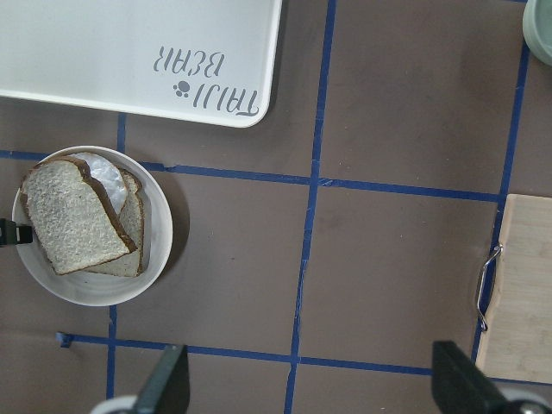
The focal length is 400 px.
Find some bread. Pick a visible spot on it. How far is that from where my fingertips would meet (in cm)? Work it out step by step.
Where the fingertips would meet: pixel (307, 351), depth ≈ 16.0 cm
Bread: pixel (81, 235), depth ≈ 48.0 cm
Ahead = object depth - fingertip depth = 48.0 - 16.0 = 32.0 cm
Right of the fingertips ≈ -24.6 cm
Down from the fingertips ≈ -2.4 cm
Distance = √(ahead² + right² + down²) = √(32.0² + (-24.6)² + (-2.4)²) = 40.4 cm
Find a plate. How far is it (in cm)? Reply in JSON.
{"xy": [83, 288], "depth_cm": 52.3}
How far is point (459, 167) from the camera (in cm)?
49.7
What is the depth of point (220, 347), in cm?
53.5
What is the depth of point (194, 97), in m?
0.492
